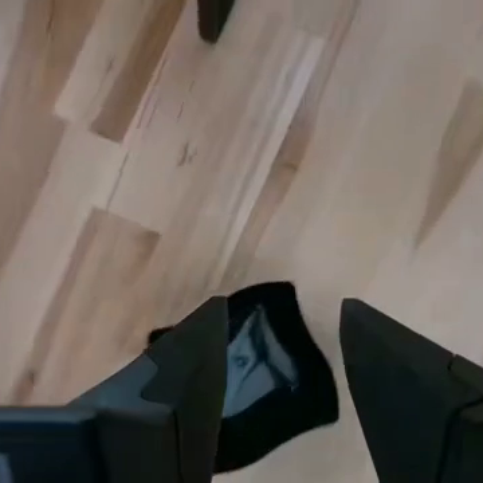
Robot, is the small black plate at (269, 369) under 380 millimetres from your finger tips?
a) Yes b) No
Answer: a
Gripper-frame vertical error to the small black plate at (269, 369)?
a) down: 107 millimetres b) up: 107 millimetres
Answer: a
